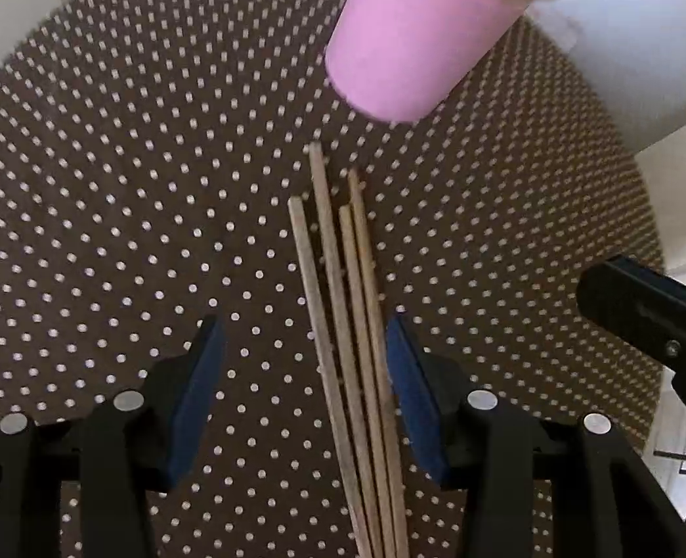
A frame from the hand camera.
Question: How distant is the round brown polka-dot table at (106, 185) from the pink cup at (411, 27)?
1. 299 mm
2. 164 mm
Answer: 2

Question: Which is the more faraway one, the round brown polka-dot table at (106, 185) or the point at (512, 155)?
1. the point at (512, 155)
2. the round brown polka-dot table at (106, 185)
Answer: 1

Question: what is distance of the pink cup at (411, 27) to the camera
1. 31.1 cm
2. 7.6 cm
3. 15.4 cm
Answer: 3

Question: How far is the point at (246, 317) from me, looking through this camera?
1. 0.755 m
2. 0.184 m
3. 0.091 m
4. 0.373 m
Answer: 2

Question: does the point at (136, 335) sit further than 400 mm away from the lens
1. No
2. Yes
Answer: 1

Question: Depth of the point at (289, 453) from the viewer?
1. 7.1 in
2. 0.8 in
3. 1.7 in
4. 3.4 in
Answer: 1

